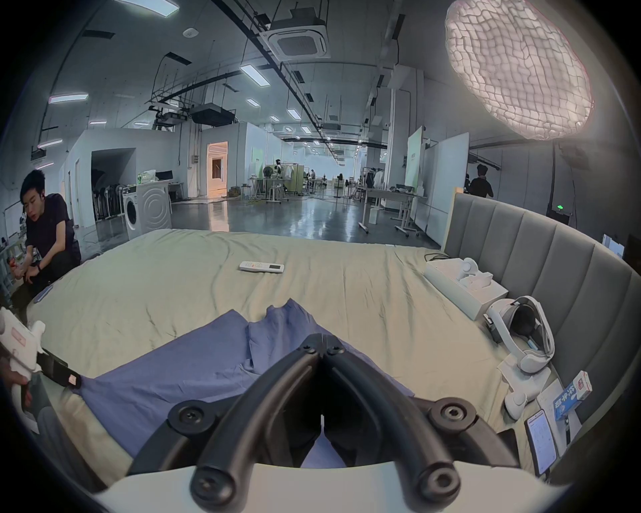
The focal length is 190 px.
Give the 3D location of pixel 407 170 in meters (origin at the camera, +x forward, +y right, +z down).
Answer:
(3.831, 2.030, -1.997)

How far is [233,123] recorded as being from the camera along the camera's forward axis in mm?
5568

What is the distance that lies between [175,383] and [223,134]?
8091mm

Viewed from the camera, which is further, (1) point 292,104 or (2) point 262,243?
(1) point 292,104

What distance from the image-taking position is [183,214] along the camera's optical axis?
402.6 centimetres

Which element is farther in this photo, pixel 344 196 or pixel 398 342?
pixel 344 196

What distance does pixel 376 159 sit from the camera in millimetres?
6179

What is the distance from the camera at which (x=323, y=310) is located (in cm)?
47.2

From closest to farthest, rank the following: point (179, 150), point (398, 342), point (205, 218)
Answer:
point (398, 342), point (205, 218), point (179, 150)

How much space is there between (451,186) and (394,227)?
4.938 ft

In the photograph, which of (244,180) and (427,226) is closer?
(427,226)

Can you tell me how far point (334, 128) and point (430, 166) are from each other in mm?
4676

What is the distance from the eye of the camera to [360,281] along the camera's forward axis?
62.0 centimetres

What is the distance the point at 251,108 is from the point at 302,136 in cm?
241.2

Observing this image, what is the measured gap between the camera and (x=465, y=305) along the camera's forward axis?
45.8cm

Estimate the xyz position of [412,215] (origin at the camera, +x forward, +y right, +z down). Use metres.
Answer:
(4.180, 2.229, -0.981)

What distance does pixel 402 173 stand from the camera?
199.95 inches

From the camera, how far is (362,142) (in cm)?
608.2

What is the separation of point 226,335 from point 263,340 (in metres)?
0.084

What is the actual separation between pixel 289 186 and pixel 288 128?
8.413 feet

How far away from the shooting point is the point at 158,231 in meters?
1.029

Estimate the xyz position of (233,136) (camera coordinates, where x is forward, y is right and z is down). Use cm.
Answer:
(572.1, -324.6, -450.7)

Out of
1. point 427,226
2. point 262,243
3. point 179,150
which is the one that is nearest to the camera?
point 262,243
